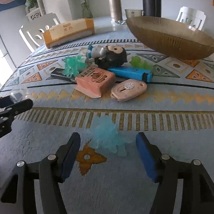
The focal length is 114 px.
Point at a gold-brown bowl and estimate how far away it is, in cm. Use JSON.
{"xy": [172, 37], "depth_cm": 14.4}
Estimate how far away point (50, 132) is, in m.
0.143
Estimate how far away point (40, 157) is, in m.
0.120
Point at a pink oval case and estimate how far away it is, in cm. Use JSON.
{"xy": [128, 89], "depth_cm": 15.8}
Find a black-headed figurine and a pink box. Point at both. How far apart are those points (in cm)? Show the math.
Black-headed figurine: at (111, 56), depth ≈ 16.8 cm
Pink box: at (94, 83), depth ≈ 16.3 cm
Gap across the image ≈ 5.2 cm
Depth gap = 16.8 - 16.3 = 0.5 cm
Total distance = √(gap across the image² + depth gap²) = √(5.2² + 0.5²) = 5.2 cm
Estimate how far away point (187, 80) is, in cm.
17.3
